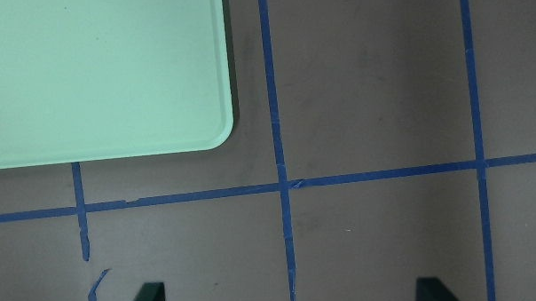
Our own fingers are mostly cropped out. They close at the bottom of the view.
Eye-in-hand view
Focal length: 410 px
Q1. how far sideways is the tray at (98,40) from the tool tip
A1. left: 20.2 centimeters

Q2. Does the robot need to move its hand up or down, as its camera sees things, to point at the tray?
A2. up

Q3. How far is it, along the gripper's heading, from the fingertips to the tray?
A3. about 34.1 centimeters

